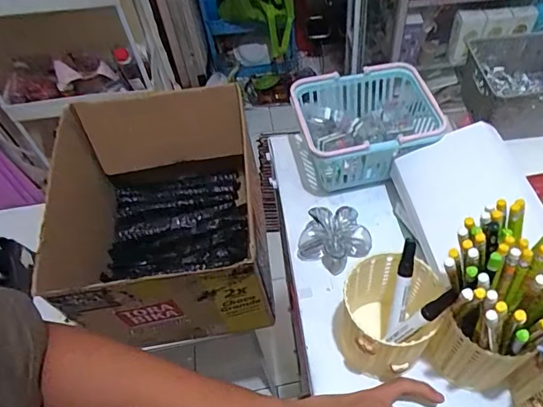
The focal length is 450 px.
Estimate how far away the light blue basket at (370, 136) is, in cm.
55.1
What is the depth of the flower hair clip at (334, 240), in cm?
50.2
